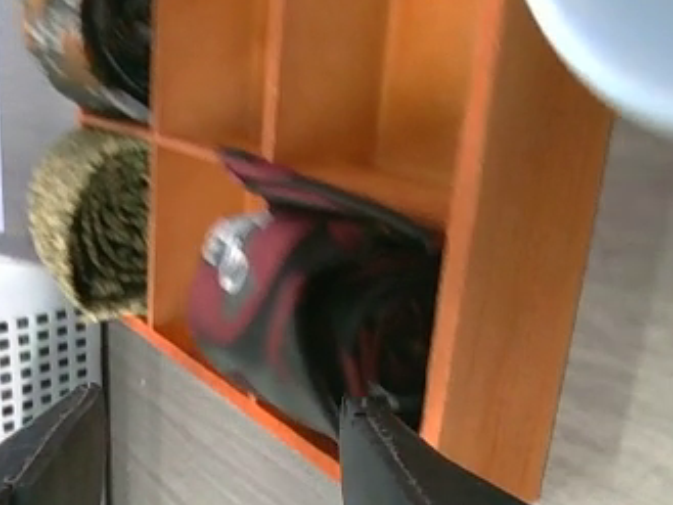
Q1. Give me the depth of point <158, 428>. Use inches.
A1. 18.1 inches

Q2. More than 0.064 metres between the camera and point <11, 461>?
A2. yes

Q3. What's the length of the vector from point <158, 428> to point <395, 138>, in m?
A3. 0.261 metres

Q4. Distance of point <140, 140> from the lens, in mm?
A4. 339 millimetres

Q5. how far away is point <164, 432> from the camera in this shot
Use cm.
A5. 45.6 centimetres

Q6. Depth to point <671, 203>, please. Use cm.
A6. 21.1 centimetres

